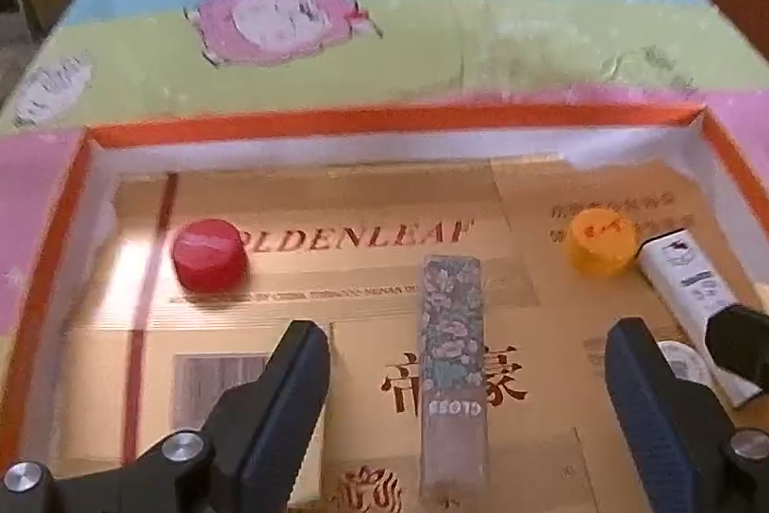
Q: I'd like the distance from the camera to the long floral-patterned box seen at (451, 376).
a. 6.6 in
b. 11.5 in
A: a
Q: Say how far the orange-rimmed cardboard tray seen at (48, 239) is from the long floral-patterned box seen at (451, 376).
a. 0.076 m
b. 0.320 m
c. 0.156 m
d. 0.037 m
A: c
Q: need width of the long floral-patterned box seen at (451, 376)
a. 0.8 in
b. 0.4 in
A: a
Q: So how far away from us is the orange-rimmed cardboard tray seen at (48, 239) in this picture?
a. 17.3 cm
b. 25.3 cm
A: a
